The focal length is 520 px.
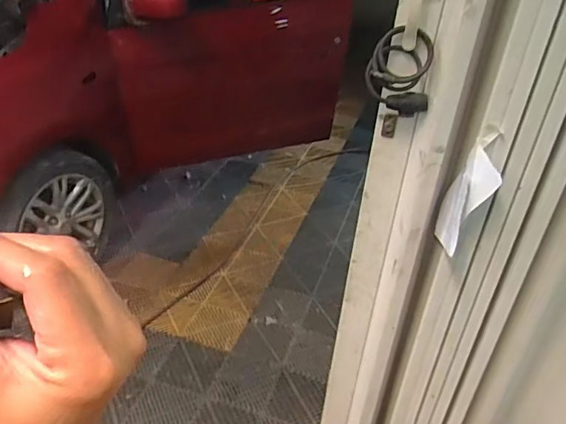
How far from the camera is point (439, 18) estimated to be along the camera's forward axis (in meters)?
0.705

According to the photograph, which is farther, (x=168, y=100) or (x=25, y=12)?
(x=168, y=100)

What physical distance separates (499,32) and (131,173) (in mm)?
1546

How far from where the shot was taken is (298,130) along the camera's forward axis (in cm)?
216.0

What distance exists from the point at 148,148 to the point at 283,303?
1.029 meters

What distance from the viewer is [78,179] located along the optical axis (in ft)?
5.886

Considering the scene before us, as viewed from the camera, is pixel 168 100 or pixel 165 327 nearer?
pixel 165 327

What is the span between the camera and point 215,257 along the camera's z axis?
2.099 meters

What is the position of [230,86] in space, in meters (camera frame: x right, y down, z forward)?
(-0.223, -0.530, 2.194)

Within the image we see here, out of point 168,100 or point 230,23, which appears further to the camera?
point 168,100

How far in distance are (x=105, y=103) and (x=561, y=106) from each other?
1488mm

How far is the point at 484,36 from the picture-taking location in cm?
75.2

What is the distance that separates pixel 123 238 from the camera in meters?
2.207

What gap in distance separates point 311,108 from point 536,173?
1.413 meters

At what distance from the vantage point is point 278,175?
2548 mm

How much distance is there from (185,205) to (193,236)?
32.3cm

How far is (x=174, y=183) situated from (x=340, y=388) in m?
1.539

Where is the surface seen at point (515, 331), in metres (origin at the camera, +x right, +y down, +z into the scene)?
(0.456, 0.234, 1.017)

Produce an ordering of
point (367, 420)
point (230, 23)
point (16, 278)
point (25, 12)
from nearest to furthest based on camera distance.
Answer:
1. point (16, 278)
2. point (367, 420)
3. point (25, 12)
4. point (230, 23)

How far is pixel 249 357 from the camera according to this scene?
1.753 m

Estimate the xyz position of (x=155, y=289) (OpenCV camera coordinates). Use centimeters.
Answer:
(-48.0, 29.3, 195.3)

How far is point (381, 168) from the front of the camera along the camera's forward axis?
0.873 meters

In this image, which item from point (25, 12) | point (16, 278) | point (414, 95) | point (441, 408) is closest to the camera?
point (16, 278)
